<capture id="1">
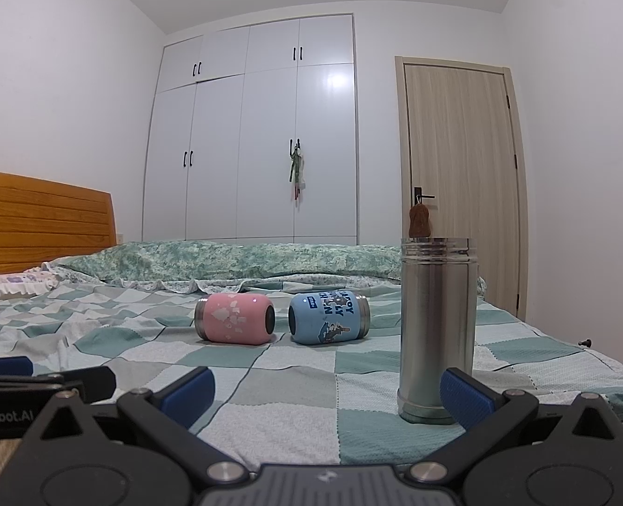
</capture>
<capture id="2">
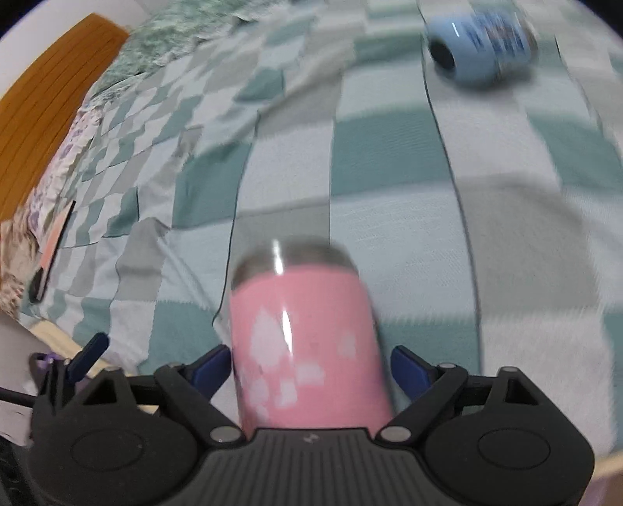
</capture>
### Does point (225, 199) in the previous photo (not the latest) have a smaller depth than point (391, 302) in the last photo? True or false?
false

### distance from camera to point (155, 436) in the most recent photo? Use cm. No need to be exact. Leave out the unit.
5

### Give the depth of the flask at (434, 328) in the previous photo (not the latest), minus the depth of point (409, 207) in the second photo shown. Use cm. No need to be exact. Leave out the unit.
4

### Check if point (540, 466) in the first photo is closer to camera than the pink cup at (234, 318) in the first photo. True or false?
true

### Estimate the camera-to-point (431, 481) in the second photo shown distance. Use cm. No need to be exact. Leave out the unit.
4

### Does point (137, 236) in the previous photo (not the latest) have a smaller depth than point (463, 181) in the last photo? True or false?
false

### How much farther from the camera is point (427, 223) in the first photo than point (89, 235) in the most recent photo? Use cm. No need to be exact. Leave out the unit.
175

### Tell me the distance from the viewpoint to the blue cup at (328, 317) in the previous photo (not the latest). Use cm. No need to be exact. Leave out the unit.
51

